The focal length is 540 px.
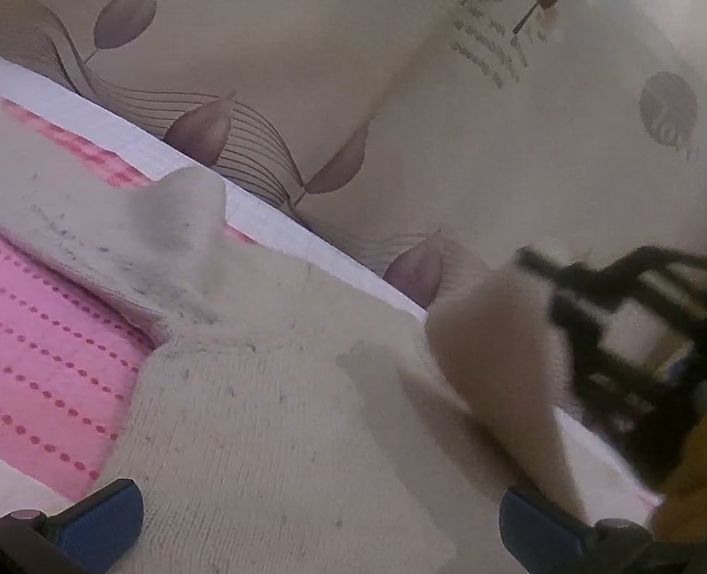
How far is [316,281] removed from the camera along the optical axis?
361 mm

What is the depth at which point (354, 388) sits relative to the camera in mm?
274

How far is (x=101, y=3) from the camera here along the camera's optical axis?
1.365 feet

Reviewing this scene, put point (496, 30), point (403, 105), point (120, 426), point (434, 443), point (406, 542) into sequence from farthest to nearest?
point (403, 105) > point (496, 30) > point (434, 443) > point (406, 542) > point (120, 426)

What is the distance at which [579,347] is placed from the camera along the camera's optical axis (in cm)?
24.1

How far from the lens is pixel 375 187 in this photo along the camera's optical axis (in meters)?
0.48

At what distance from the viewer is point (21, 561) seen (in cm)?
6.5

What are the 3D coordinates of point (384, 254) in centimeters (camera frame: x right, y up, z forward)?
(3.0, 3.2, 50.9)

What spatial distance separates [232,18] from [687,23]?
1.467 ft

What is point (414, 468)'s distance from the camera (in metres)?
0.25

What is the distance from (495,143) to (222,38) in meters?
0.27

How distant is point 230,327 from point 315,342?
0.06 meters

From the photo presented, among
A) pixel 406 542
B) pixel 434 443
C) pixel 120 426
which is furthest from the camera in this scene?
pixel 434 443

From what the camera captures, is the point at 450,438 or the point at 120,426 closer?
the point at 120,426

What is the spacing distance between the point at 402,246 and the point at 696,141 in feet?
1.11

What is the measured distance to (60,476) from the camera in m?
0.13

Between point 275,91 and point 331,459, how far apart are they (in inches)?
14.05

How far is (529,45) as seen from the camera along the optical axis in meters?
0.42

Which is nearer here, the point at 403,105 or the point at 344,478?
the point at 344,478

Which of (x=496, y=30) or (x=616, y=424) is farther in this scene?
(x=496, y=30)

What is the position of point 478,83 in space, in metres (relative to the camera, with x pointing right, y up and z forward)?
(0.109, 0.178, 0.433)

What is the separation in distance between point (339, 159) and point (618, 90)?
28.2 centimetres

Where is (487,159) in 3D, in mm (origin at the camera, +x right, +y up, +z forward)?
(125, 120, 478)
